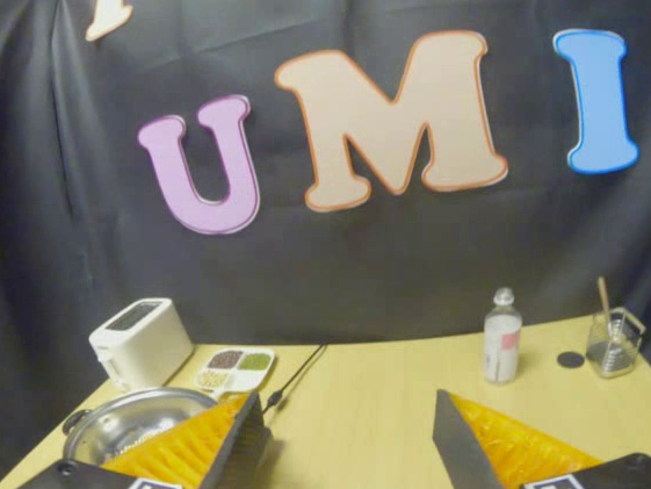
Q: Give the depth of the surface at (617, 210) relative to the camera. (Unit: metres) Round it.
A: The depth is 0.55 meters.
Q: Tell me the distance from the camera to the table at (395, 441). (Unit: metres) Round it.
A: 0.49 meters or so.
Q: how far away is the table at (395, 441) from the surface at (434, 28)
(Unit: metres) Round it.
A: Around 0.76 meters, point to point.
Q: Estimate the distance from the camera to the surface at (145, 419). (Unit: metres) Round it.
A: 0.51 meters from the camera.
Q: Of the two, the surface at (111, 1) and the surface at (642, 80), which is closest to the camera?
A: The surface at (642, 80) is nearer.
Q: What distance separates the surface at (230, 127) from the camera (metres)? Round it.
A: Somewhere near 0.66 meters.
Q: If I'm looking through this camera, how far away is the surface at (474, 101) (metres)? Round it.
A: The camera is 0.55 meters from the surface at (474, 101).
